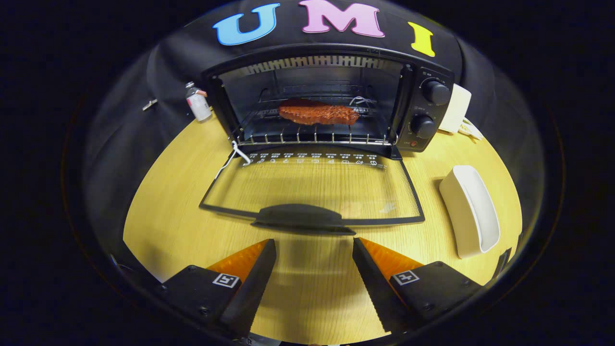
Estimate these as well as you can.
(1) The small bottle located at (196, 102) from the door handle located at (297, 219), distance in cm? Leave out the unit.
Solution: 52.0
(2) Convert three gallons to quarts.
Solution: 12 quarts
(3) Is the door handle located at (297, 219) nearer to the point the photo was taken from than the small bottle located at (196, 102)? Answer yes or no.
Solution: yes
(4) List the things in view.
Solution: A toaster oven, a reddish-brown food item, a small bottle, a white container, colourful letters, a wooden table, a dark backdrop, a white cord and two gripper fingers.
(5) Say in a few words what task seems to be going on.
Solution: Putting food in or taking it out of a toaster oven.
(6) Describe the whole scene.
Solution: A black toaster oven with its glass door folded down sits on a pale wooden table, with a reddish-brown piece of food inside. Two gripper fingers with orange parts reach in from the bottom, a white container stands on the right and a small bottle is at the back left. Colourful letters are fixed to a dark backdrop behind the oven.
